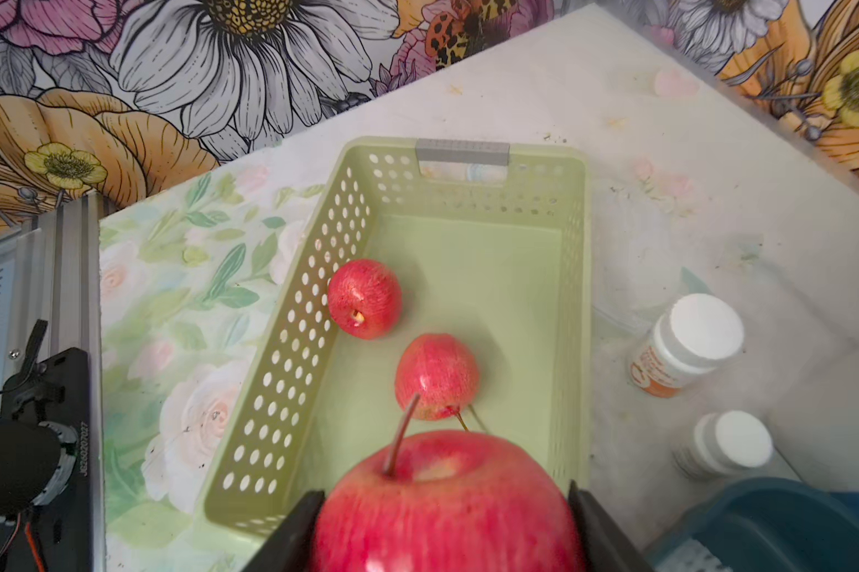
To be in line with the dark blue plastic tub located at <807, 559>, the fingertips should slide 217 millimeters to the right.
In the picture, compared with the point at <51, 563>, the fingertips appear higher.
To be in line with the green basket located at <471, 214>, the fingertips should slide 19 millimeters to the right.
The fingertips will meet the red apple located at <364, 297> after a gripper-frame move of 67 millimeters to the left, 42 millimeters down and 193 millimeters forward.
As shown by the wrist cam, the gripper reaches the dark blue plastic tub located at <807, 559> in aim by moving down.
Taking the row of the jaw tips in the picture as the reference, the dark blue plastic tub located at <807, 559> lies below it.
